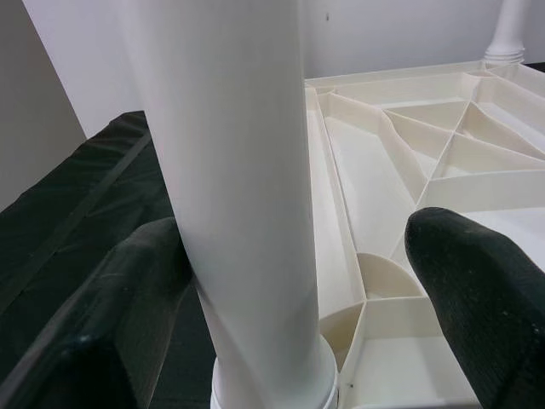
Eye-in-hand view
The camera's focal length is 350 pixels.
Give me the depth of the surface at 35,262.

303 mm

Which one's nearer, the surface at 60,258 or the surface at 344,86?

the surface at 60,258

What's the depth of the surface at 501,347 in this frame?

62 mm

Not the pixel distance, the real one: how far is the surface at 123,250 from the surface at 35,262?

296 mm

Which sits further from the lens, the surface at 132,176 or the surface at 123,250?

the surface at 132,176

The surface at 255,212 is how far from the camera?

73 mm

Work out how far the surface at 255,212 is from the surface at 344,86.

363 mm

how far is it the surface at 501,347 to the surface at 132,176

444 mm

